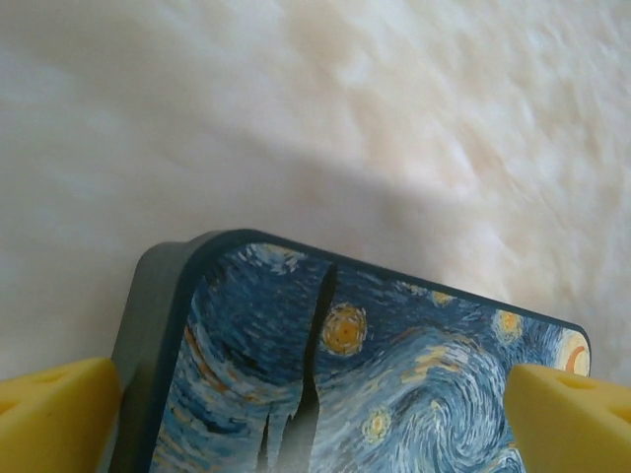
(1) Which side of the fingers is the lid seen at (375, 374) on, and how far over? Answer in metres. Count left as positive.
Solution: -0.016
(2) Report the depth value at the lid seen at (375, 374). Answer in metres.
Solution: 0.097
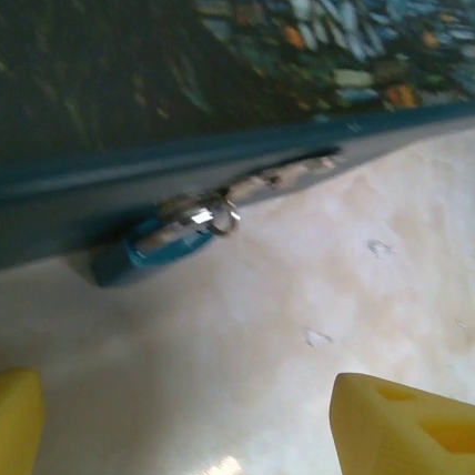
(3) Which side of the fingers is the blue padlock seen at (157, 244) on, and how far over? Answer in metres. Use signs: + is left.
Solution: 0.007
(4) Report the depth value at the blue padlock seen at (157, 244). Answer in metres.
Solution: 0.091
